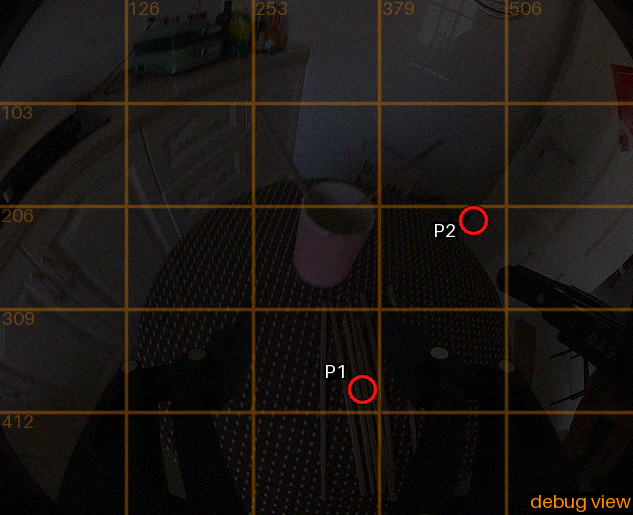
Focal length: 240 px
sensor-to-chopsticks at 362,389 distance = 23.8 centimeters
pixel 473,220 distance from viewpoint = 80.4 centimeters
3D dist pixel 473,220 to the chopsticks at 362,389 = 83.2 centimeters
